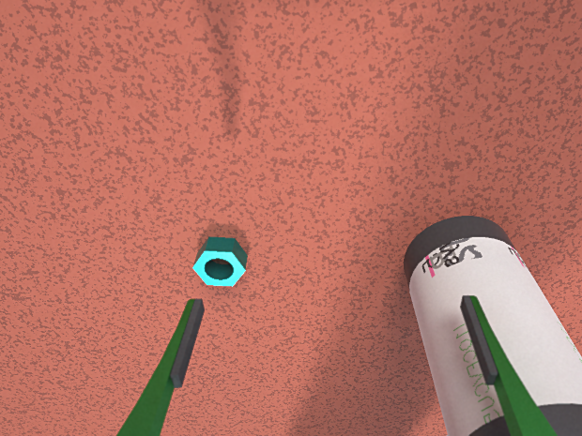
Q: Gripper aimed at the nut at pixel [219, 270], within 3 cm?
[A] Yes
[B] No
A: B
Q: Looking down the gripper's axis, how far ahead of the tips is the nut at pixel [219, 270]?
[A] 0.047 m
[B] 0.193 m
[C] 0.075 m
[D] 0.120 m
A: A
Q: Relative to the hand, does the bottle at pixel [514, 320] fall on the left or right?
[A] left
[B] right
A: B
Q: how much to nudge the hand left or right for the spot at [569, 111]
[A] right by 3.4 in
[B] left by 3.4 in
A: A
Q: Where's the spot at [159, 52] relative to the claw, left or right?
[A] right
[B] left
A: B
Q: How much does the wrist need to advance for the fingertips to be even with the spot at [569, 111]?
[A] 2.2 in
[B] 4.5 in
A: A
